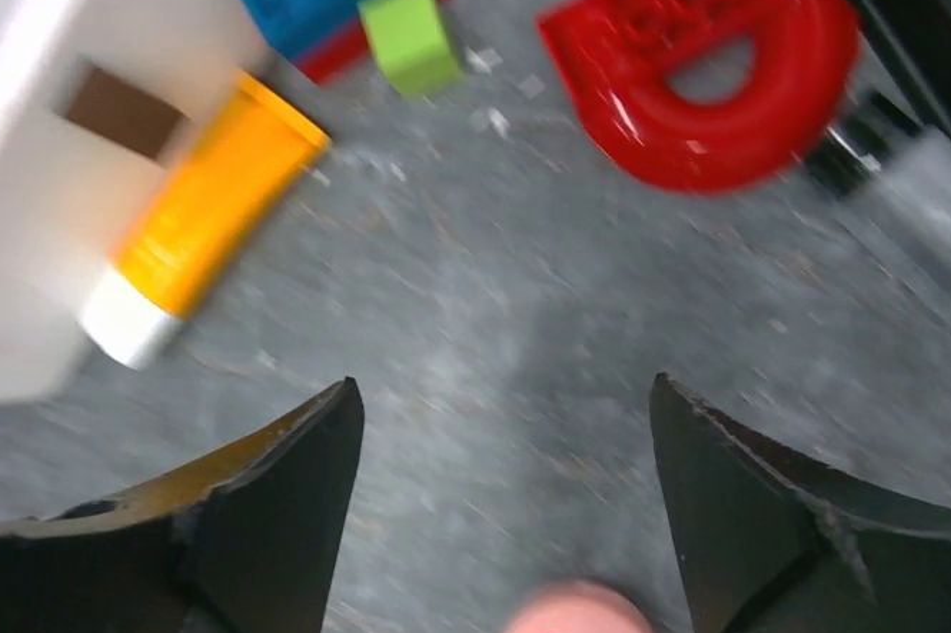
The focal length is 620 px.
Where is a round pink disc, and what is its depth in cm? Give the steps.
Pixel: (579, 627)
Endpoints: (511, 622), (647, 622)
Apparent span = 647 − 511 = 136 px
Physical span ≈ 4.5 cm
Depth = focal length × physical span ÷ apparent span = 620 × 4.5 ÷ 136 = 20.5 cm
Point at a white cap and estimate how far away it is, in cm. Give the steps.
Pixel: (129, 325)
Endpoints: (90, 296), (160, 348)
Apparent span = √((160 − 90)² + (348 − 296)²) = 87 px
Physical span ≈ 3.4 cm
Depth = focal length × physical span ÷ apparent span = 620 × 3.4 ÷ 87 = 24.2 cm
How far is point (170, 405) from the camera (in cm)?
24.9
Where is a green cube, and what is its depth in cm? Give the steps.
Pixel: (399, 13)
Endpoints: (374, 52), (443, 27)
Apparent span = √((443 − 374)² + (52 − 27)²) = 73 px
Physical span ≈ 2.6 cm
Depth = focal length × physical span ÷ apparent span = 620 × 2.6 ÷ 73 = 22.1 cm
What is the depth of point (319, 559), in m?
0.116
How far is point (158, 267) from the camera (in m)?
0.231
